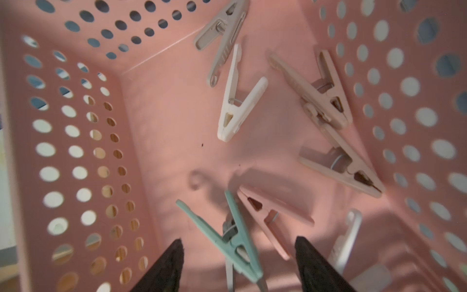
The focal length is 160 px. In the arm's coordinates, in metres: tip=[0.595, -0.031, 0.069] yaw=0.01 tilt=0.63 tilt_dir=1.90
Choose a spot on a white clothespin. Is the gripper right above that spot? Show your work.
White clothespin: pixel (234, 114)
Going straight down, the gripper lands at: (242, 235)
Gap right in the image ≈ -0.009 m
Gap up in the image ≈ 0.084 m
Image right, in the arm's axes = (cos(yaw), sin(yaw)) = (cos(0.01), sin(0.01)) = (1.000, 0.010)
Image up, in the arm's axes = (-sin(yaw), cos(yaw)) = (-0.010, 1.000)
Move = gap right × image right + gap up × image up = -0.009 × (1.000, 0.010) + 0.084 × (-0.010, 1.000) = (-0.010, 0.084) m
Goal = tip + move = (0.595, -0.031) + (-0.010, 0.084) = (0.585, 0.053) m
Distance to move = √((-0.010)² + 0.084²) = 0.085 m
Lined up (within 0.02 m)? 0.085 ≥ 0.02, so no
